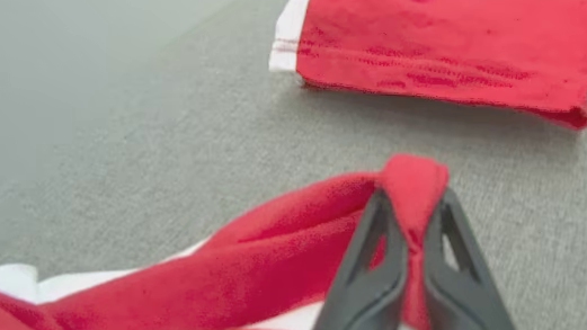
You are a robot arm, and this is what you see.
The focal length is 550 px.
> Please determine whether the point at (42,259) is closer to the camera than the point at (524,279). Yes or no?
no
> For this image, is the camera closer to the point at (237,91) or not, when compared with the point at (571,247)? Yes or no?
no
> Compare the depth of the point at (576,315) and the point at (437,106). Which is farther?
point at (437,106)
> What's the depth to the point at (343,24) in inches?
10.3
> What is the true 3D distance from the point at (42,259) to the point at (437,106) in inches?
7.4
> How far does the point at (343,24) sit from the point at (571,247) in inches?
5.7
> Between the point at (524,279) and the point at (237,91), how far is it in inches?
8.0
